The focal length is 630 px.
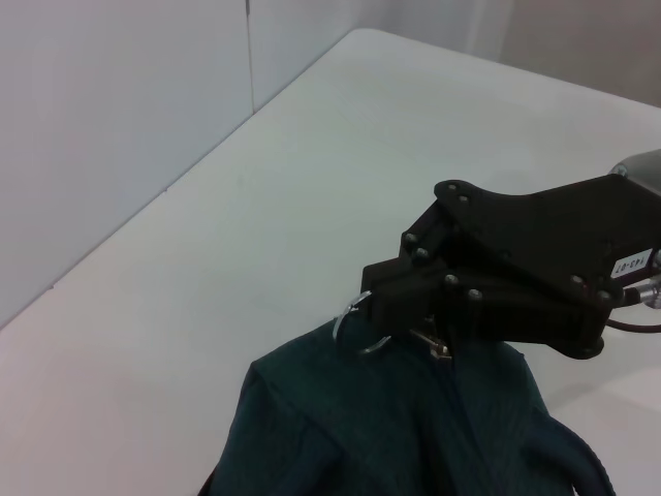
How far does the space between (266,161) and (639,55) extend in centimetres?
91.8

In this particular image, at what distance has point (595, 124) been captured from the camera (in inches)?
25.25

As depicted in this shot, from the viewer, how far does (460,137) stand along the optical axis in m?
0.62

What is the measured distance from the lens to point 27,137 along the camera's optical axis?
0.39 m

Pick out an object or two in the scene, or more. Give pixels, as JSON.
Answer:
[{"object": "zipper ring", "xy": [356, 323]}]

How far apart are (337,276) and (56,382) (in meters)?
0.21

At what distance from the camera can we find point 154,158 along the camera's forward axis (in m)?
0.51

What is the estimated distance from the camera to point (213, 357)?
16.74 inches

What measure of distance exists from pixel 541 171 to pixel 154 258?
354 mm

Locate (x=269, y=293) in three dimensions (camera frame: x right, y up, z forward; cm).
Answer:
(-4.1, -3.2, 46.5)

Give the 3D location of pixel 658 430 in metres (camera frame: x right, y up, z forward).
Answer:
(0.209, -0.112, 0.397)

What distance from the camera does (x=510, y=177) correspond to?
1.884 ft

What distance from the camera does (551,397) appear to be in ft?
1.35

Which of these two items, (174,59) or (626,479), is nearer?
(626,479)

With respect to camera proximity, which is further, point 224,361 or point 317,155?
point 317,155

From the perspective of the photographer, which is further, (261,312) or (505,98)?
(505,98)

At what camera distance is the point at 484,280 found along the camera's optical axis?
0.24 m

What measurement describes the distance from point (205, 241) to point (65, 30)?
0.18 m
